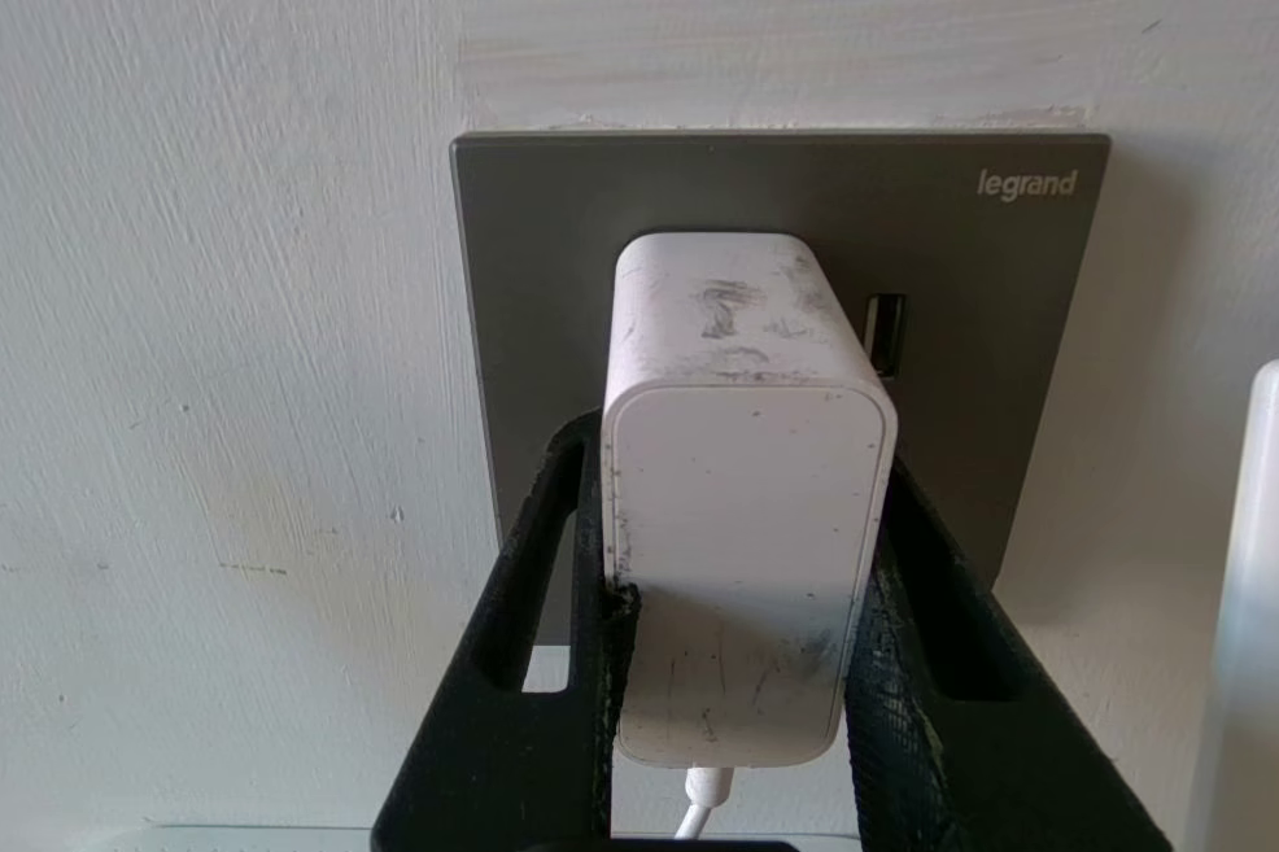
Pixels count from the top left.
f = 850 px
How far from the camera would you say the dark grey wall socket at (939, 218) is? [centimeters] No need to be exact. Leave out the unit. 12
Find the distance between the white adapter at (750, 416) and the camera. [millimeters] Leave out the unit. 87
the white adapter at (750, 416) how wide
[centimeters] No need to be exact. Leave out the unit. 3
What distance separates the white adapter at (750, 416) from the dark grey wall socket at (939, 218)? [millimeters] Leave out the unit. 56
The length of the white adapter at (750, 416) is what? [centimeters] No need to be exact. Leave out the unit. 7
